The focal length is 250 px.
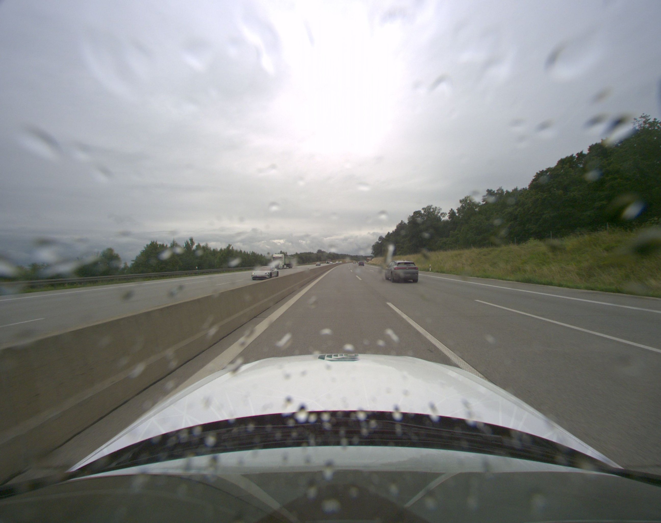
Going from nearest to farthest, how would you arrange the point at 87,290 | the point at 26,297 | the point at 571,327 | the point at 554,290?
1. the point at 571,327
2. the point at 554,290
3. the point at 26,297
4. the point at 87,290

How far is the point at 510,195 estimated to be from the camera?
48886mm

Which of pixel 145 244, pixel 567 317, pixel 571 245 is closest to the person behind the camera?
pixel 567 317

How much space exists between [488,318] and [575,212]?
34.7 meters

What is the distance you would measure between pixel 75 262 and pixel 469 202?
107m

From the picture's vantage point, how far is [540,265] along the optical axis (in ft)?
70.5

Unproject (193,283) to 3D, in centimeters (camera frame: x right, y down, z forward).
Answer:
(-1304, 209, 2277)

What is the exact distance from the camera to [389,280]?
19.2 metres

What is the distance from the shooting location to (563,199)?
98.5ft

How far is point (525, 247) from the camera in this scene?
2648 centimetres

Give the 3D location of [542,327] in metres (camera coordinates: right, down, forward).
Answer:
(4.63, 1.47, 5.52)

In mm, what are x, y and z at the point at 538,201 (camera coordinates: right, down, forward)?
(26824, -7656, 32640)

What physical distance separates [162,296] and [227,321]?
10879 millimetres

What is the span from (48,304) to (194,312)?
13.0m

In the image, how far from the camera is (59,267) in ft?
166

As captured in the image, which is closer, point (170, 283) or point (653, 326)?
point (653, 326)

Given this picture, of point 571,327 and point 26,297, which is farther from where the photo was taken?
point 26,297

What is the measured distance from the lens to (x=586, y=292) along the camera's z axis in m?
11.2

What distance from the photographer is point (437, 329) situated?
17.8 ft

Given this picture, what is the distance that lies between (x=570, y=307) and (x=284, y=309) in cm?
908

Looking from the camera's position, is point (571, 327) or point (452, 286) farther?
point (452, 286)

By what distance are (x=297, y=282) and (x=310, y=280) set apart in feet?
17.2

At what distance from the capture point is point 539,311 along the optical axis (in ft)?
23.7
